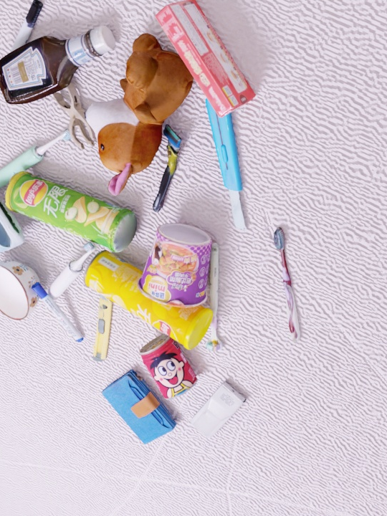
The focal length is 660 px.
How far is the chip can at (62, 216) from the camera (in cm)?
106.5
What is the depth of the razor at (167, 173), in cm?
98.1
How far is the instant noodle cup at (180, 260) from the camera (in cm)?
99.1
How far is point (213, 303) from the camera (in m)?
1.027
